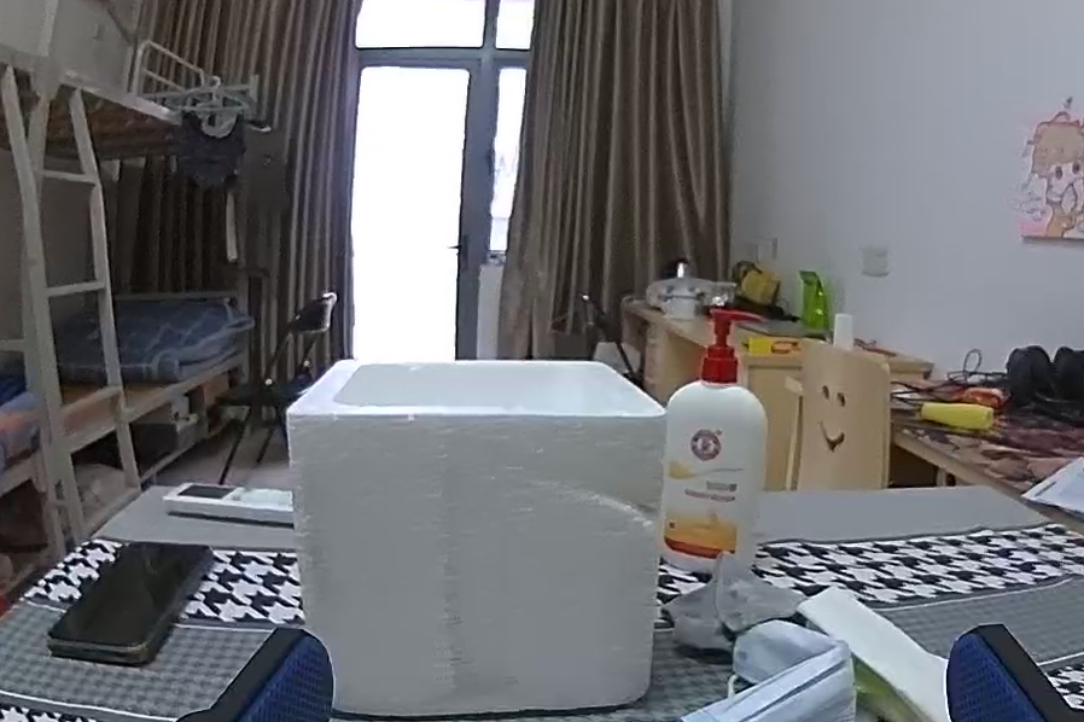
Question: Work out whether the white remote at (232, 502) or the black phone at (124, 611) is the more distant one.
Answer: the white remote

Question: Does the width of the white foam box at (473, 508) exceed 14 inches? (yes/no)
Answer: no

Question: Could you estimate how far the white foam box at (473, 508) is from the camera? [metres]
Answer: 0.328 metres

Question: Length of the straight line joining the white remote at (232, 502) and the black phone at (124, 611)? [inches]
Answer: 7.9 inches

